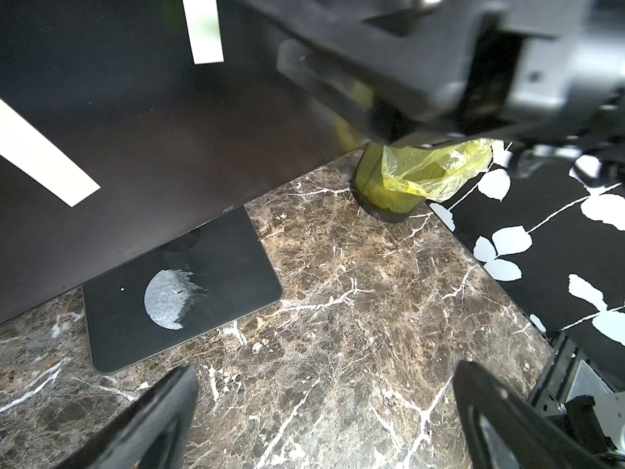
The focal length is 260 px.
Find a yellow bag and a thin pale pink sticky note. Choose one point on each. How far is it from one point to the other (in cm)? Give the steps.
Yellow bag: at (426, 173), depth ≈ 51.0 cm
Thin pale pink sticky note: at (18, 145), depth ≈ 13.2 cm
Difference across the image ≈ 36.3 cm
Depth difference = 51.0 - 13.2 = 37.8 cm
Total distance = √(difference across the image² + depth difference²) = √(36.3² + 37.8²) = 52.4 cm
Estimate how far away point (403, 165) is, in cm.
52.2
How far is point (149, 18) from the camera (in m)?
0.135
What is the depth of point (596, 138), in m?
0.104
